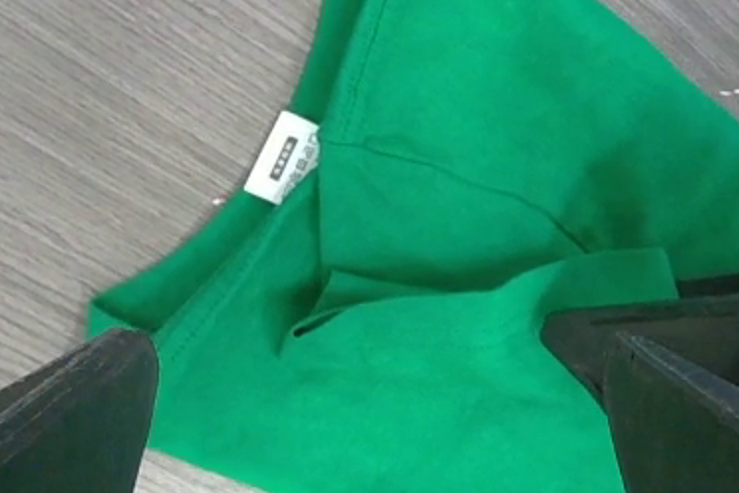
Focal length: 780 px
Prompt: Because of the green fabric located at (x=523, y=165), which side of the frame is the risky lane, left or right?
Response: right

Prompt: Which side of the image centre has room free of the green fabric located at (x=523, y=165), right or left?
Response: left

